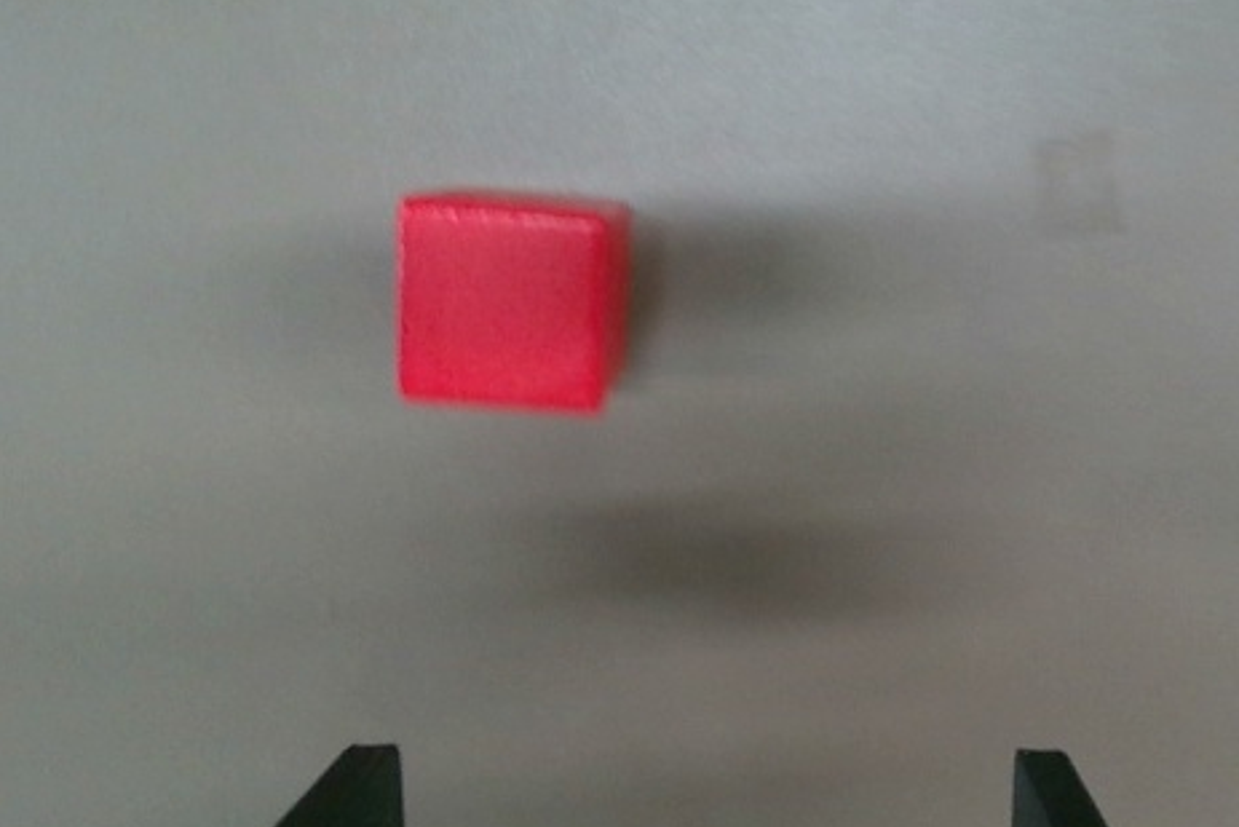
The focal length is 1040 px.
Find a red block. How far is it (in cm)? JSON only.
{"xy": [515, 282], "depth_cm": 25.3}
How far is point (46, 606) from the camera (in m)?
0.31
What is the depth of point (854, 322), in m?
0.30
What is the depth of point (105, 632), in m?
0.32
